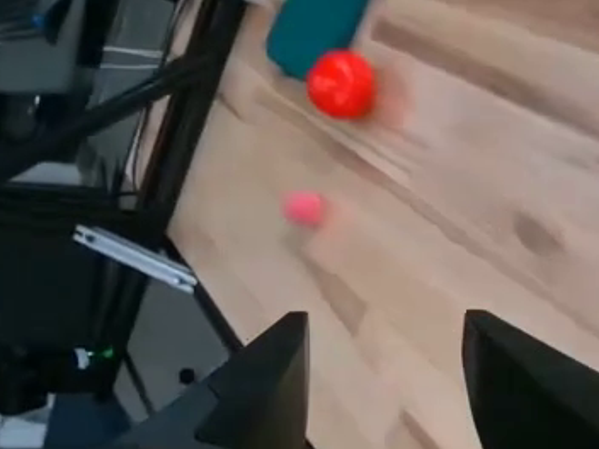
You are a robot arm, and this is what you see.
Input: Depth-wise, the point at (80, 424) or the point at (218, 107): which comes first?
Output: Of the point at (80, 424) and the point at (218, 107), the camera is closer to the point at (218, 107).
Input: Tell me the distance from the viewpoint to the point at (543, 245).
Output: Looking through the camera, the point at (543, 245) is about 319 millimetres away.
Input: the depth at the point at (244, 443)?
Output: The distance between the lens and the point at (244, 443) is 60 millimetres.
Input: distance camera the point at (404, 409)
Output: The point at (404, 409) has a depth from the camera of 387 millimetres.
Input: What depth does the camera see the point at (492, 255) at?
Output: Along the camera's viewing axis, the point at (492, 255) is 346 millimetres out.
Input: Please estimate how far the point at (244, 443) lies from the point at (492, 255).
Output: A straight line from the point at (244, 443) to the point at (492, 255) would be 314 millimetres long.
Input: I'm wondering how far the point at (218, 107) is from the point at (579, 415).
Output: Going straight from the point at (579, 415) to the point at (218, 107) covers 620 millimetres.
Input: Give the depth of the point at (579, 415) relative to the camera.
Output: The camera is separated from the point at (579, 415) by 61 millimetres.
